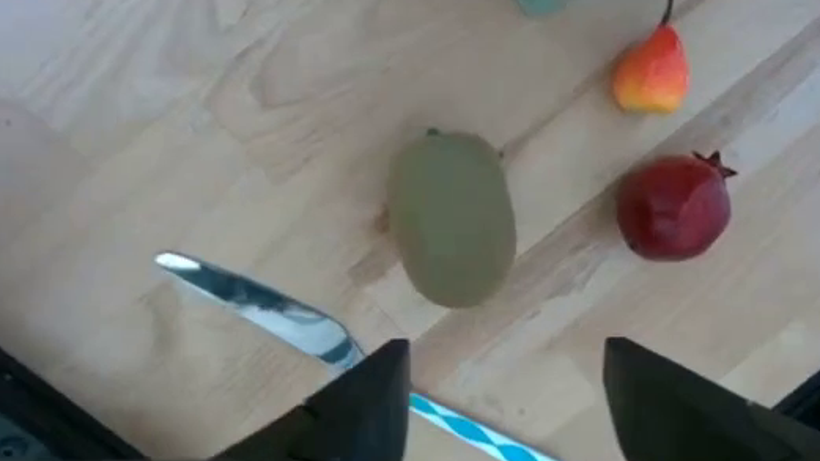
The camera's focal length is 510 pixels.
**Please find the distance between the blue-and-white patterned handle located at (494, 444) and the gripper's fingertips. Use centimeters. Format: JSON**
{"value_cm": 16.7}

